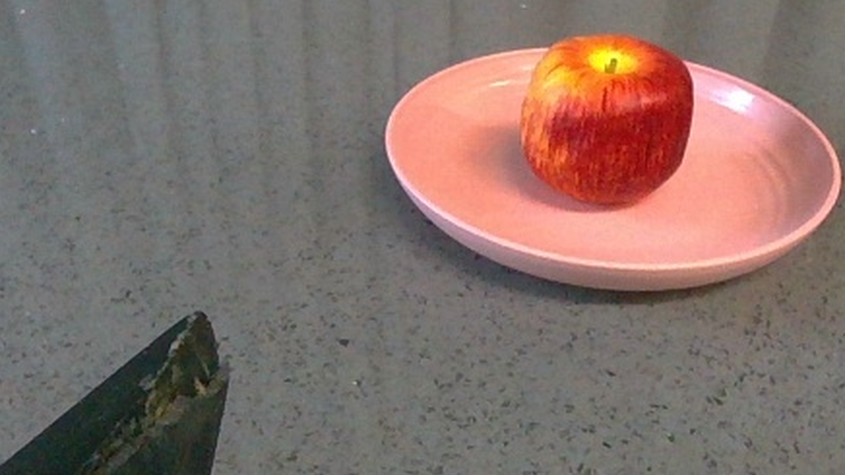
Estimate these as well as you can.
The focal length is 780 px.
direction to move the plate @ (752, 189) to reach the apple, left or right: left
Looking at the image, the apple is positioned relative to the plate @ (752, 189) in this vertical direction: up.
